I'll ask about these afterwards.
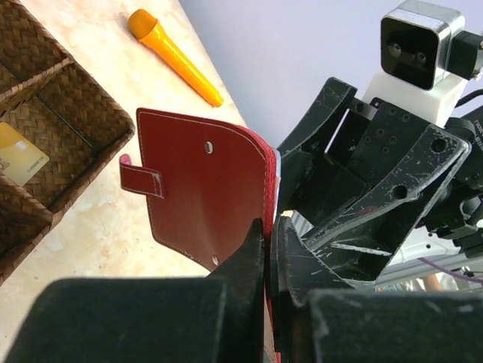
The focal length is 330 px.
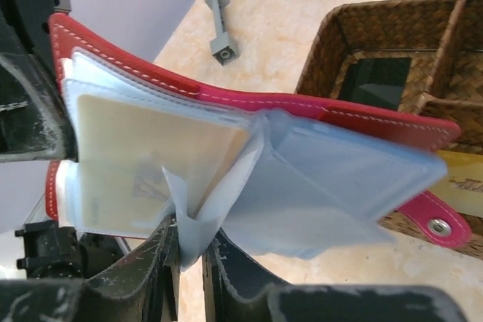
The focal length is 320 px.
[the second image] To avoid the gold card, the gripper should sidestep left.
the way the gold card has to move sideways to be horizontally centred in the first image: right.
